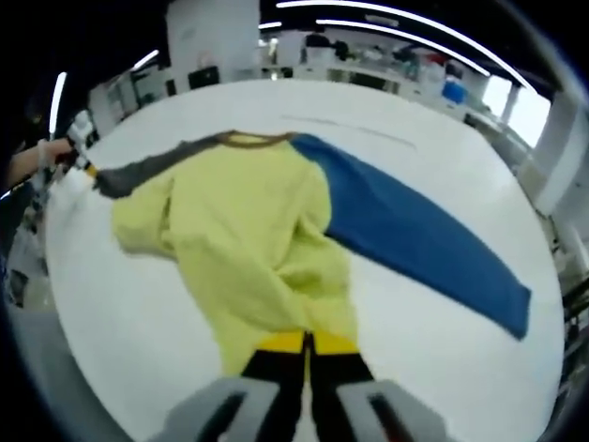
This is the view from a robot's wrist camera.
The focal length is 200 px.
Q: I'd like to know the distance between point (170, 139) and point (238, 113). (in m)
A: 0.19
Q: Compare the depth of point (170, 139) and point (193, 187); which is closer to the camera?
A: point (193, 187)
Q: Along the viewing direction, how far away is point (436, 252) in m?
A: 0.16
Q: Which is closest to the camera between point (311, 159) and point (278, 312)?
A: point (278, 312)
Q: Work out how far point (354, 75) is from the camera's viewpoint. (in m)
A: 2.27
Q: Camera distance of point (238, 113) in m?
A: 0.45
